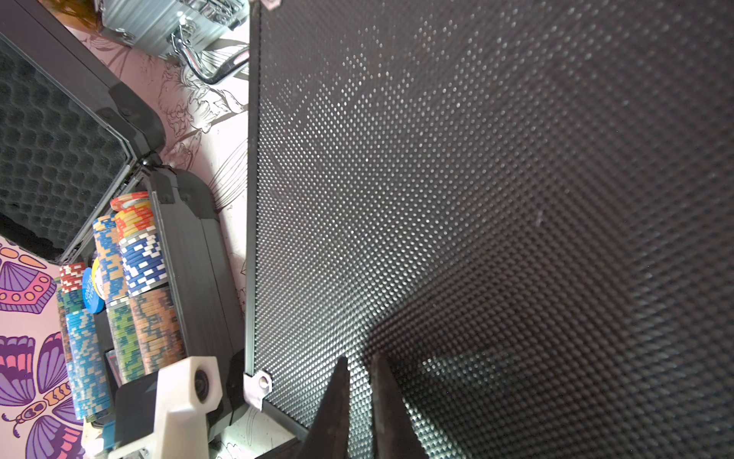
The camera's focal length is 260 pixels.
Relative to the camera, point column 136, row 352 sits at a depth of 22.2 centimeters.
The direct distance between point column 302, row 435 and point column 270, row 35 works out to 16.9 centimeters.
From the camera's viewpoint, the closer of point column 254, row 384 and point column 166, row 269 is point column 254, row 384.
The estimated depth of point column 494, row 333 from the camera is 7.5 centimeters.
